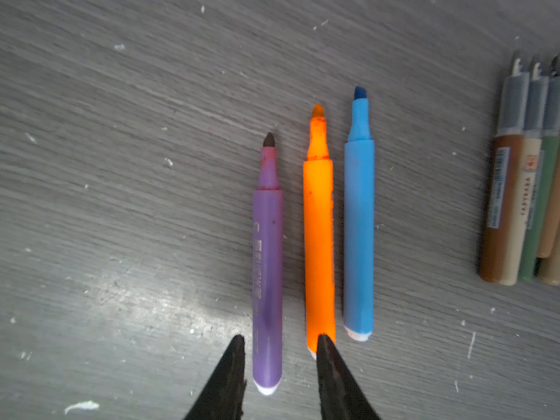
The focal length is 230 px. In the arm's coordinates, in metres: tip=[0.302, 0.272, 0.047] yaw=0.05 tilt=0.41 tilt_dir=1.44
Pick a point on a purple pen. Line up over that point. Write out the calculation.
Purple pen: at (267, 254)
Spot straight below the gripper: (277, 316)
Offset right in the image ~ -0.006 m
Offset up in the image ~ 0.029 m
Image right, in the arm's axes = (cos(yaw), sin(yaw)) = (cos(0.05), sin(0.05)) = (0.999, 0.050)
Image up, in the arm's axes = (-sin(yaw), cos(yaw)) = (-0.050, 0.999)
Move = offset right * image right + offset up * image up = -0.006 * (0.999, 0.050) + 0.029 * (-0.050, 0.999) = (-0.007, 0.029) m
New position = tip + move = (0.302, 0.272) + (-0.007, 0.029) = (0.295, 0.301) m
Length of the move = sqrt((-0.007)**2 + 0.029**2) = 0.030 m
Already lined up (within 0.02 m)? 0.030 >= 0.02, so no
